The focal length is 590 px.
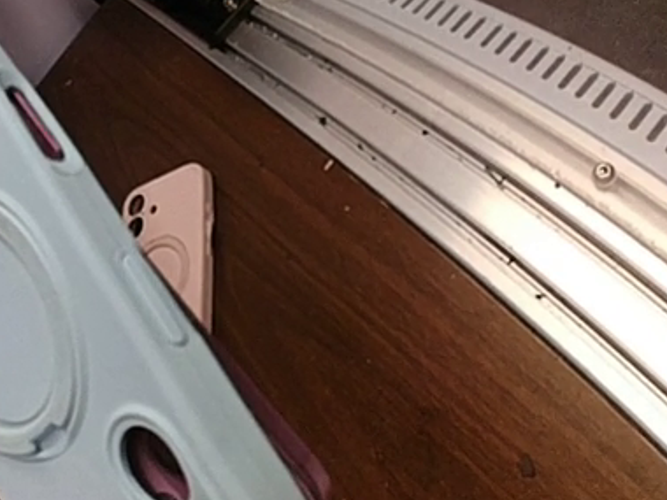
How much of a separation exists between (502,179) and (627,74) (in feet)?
0.28

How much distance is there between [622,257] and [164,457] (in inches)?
8.42

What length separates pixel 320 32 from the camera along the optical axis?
1.249 ft

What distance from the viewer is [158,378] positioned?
0.09 m

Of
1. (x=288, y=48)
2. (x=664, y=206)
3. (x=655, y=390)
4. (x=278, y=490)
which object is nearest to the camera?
(x=278, y=490)

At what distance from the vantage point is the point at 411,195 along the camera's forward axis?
0.30 metres

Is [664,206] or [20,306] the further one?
[664,206]

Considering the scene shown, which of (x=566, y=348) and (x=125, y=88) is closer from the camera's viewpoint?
(x=566, y=348)

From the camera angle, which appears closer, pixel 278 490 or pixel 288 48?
pixel 278 490

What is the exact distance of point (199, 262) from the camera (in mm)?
345

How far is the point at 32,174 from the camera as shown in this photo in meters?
0.09

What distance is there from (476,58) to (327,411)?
0.20m

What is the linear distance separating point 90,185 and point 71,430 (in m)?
0.05

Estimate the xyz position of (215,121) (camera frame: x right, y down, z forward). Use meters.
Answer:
(-0.082, -0.090, 0.402)

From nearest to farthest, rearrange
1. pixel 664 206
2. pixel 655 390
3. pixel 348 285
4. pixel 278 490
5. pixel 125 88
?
pixel 278 490 → pixel 655 390 → pixel 664 206 → pixel 348 285 → pixel 125 88

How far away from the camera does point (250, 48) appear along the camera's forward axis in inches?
16.29

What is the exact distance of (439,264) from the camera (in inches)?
11.10

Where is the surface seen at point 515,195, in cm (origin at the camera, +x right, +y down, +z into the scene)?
(8.7, -2.6, 27.4)

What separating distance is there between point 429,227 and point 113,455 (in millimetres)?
217

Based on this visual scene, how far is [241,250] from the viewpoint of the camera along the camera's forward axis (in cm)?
34.6

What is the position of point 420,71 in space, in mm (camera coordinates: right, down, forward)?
(51, -102, 328)

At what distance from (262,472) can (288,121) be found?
0.30 m

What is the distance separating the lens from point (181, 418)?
0.290 ft
